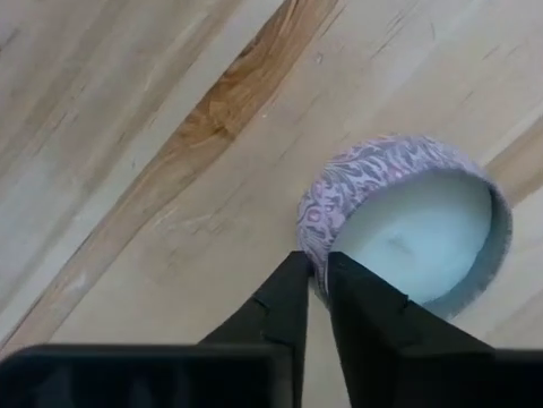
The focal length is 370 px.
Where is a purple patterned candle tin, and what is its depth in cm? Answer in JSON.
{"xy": [399, 169], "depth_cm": 9.5}
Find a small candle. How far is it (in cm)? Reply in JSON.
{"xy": [415, 232], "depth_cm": 10.2}
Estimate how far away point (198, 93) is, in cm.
10.8
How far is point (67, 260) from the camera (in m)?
0.125
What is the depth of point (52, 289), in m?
0.129
